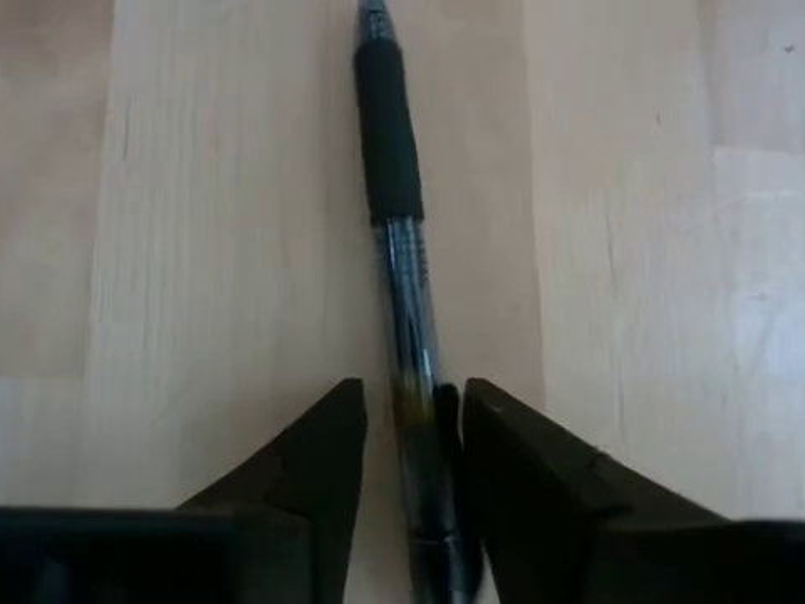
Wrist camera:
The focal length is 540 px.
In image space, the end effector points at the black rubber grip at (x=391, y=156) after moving up.
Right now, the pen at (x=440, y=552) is 3 centimeters from the gripper tips.
